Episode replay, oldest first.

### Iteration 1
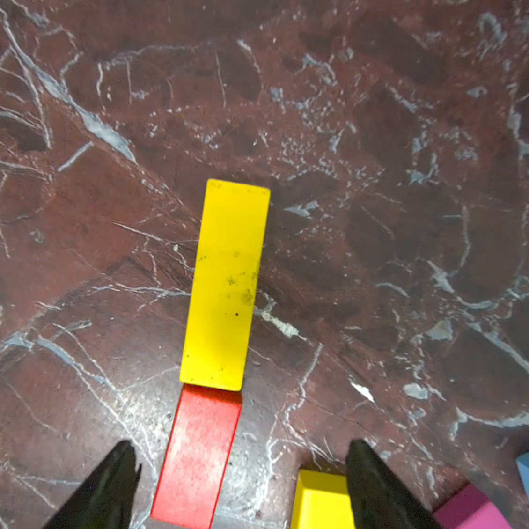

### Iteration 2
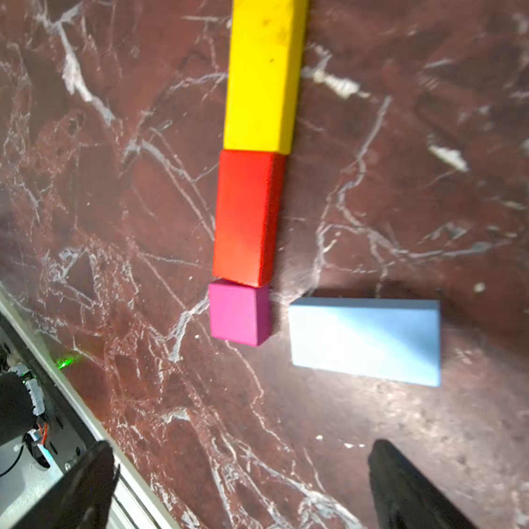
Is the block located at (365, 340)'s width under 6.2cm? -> yes
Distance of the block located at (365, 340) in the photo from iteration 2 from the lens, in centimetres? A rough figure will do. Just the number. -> 13
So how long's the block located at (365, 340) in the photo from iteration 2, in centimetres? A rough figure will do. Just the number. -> 6
